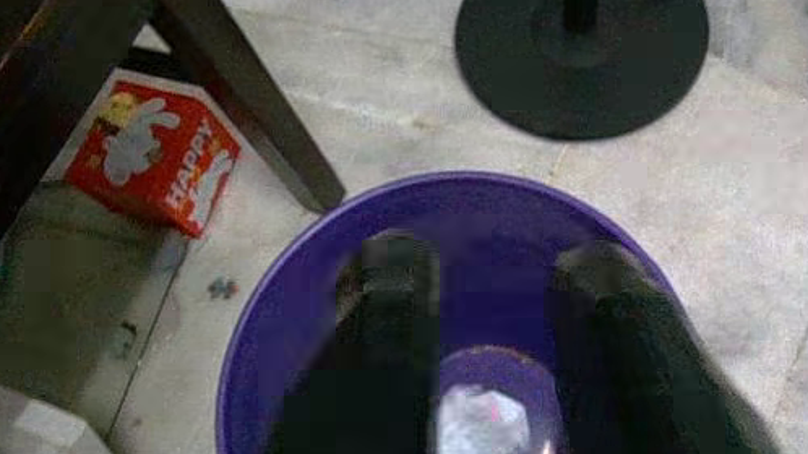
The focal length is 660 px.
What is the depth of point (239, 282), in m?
0.74
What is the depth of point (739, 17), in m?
0.75
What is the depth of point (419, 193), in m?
0.41
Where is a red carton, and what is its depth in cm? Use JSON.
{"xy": [156, 158], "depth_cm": 68.3}
